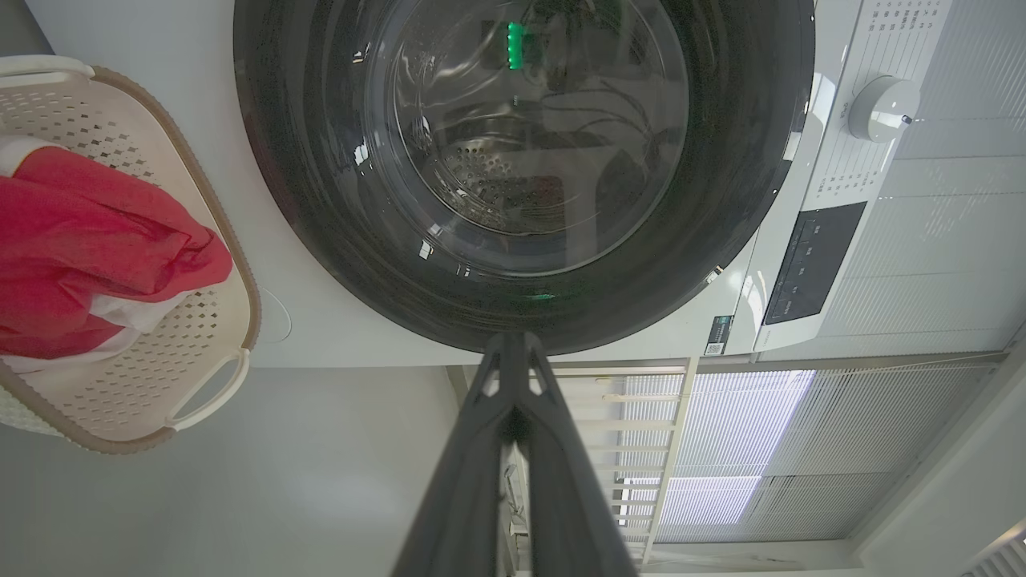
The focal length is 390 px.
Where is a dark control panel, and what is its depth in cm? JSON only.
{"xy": [809, 265], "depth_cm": 43.8}
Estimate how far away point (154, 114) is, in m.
0.352
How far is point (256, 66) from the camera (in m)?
0.330
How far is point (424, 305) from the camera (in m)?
0.443
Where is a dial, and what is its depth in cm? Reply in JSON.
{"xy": [878, 107], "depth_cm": 33.4}
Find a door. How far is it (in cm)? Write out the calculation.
Pixel: (321, 199)
Edge pixels: (264, 177), (779, 177)
Size in the image = 779 - 264 = 515 px
Real size ~ 48.2 cm
Depth = focal length * real size / size in the image = 390 * 48.2 / 515 = 36.5 cm
